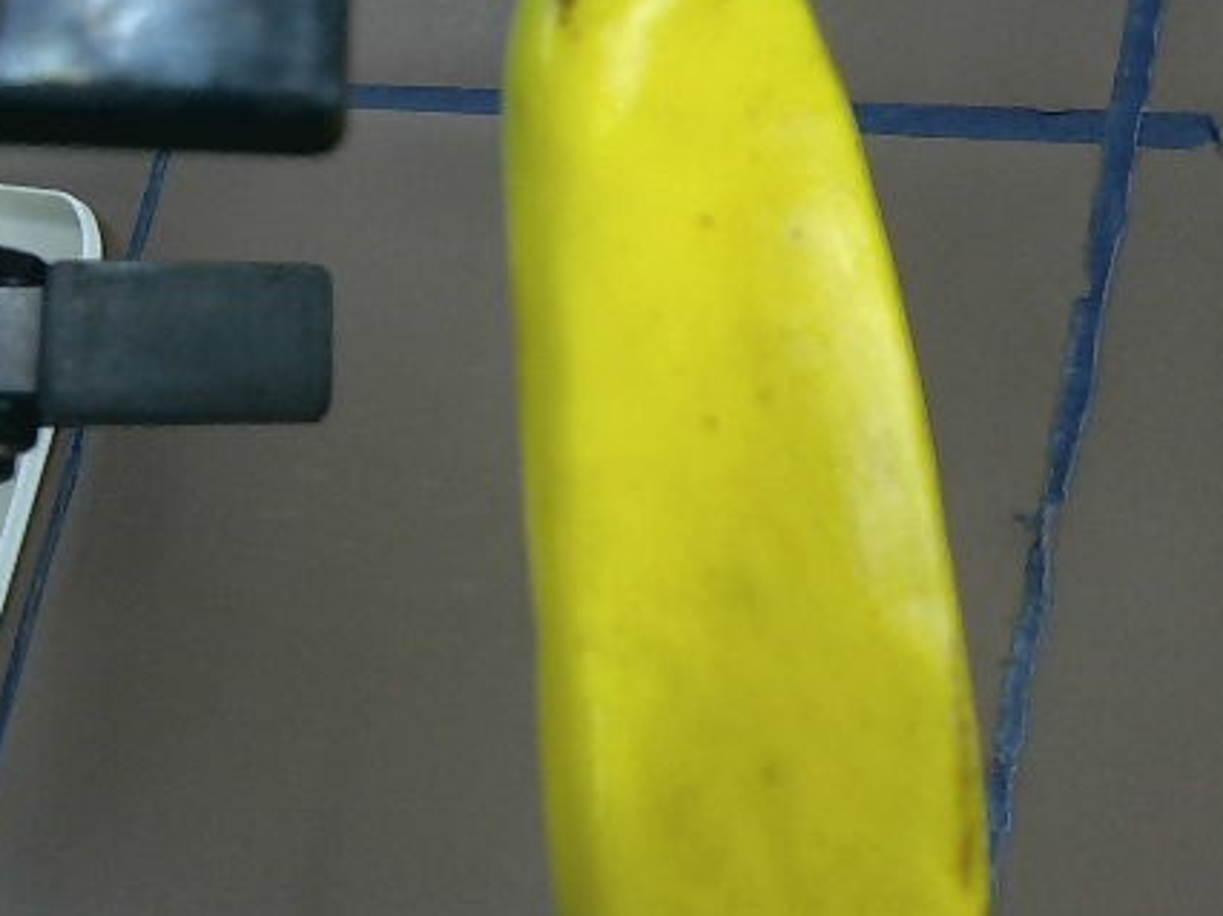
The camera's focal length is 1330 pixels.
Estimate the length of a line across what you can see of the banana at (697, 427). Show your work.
Actual size ~ 3.4 cm
Edge pixels: (523, 441), (921, 411)
Size in the image = sqrt((921 - 523)**2 + (441 - 411)**2) = 399 px
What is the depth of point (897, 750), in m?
0.103
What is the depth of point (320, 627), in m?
0.468
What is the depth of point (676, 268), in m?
0.110
